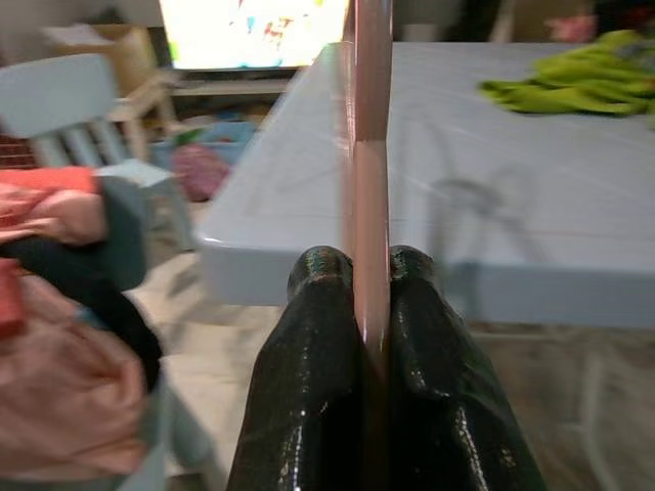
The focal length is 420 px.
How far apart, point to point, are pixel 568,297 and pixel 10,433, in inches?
Approximately 15.6 in.

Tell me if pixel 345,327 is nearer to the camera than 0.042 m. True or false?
False.

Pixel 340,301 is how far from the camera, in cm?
Approximately 7.2 cm.

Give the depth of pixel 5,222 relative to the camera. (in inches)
Approximately 15.8 in.

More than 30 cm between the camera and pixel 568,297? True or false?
False.

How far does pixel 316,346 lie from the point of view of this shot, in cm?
Approximately 6.1 cm.

